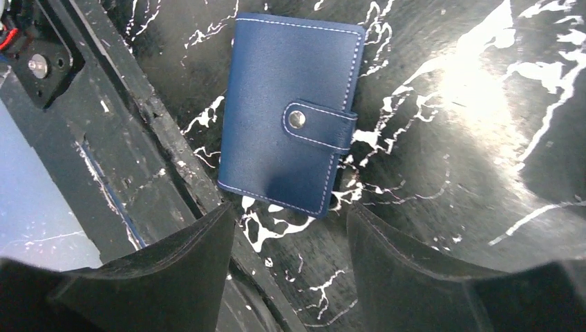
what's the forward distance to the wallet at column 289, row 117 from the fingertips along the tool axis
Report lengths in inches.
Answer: Something like 1.8 inches.
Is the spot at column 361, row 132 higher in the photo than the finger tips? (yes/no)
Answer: Yes.
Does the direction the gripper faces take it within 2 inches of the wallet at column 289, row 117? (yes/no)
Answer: yes
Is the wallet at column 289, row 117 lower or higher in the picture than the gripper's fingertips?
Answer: In the picture, the wallet at column 289, row 117 appears higher than the gripper's fingertips.
